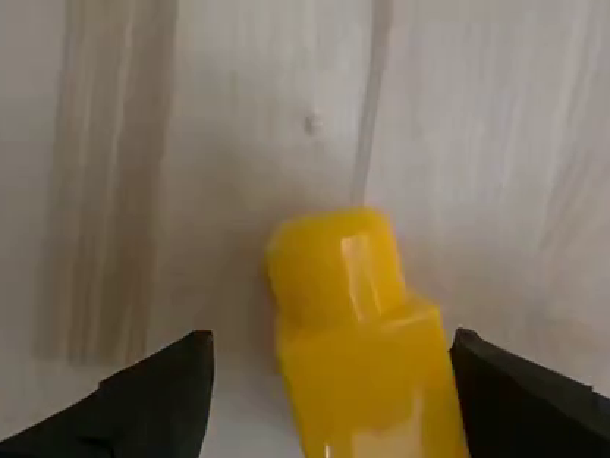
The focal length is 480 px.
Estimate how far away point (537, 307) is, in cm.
11.8
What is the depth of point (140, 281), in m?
0.109
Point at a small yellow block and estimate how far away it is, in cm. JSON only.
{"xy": [364, 360], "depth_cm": 8.8}
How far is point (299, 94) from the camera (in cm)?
10.6
